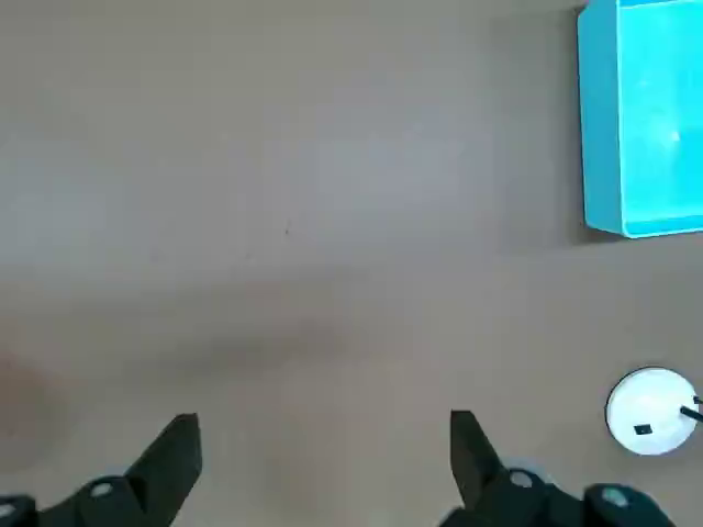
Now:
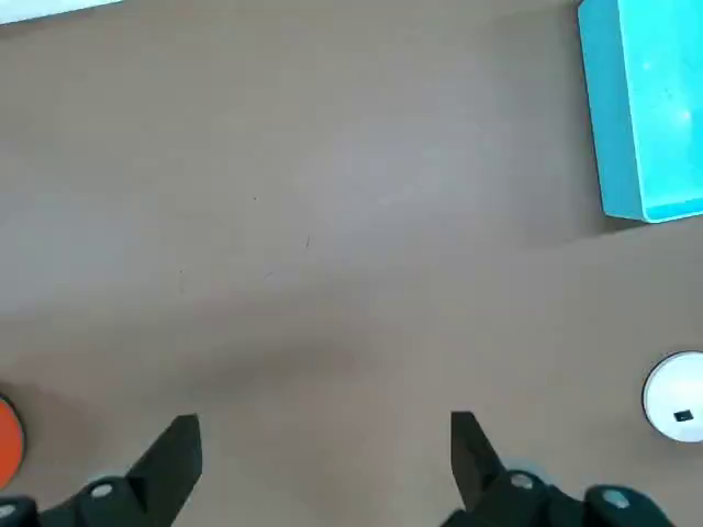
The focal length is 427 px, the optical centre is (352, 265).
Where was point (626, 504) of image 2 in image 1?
on the gripper
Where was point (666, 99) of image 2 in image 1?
[655, 116]
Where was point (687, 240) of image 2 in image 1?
[663, 259]
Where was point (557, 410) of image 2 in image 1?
[523, 416]
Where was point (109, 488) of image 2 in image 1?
on the gripper
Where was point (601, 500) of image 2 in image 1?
on the gripper
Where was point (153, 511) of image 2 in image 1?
on the gripper
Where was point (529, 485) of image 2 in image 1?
on the gripper
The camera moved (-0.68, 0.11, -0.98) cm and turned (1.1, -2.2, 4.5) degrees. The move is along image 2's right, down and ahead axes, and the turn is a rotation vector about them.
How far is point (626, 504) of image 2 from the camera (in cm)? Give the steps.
Match in image 1: it moves with the camera, so can't triangulate
Depth by eye ≈ 8.7 cm
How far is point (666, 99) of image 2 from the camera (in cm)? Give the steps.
Match in image 1: (655, 116)
Lens distortion: small
Without the rotation = (655, 116) rotated by (-1.1, 2.2, -4.5) degrees = (665, 97)
Disparity in y = 97 − 99 = -2 px, too small to triangulate
Depth by eye ≈ 59.7 cm
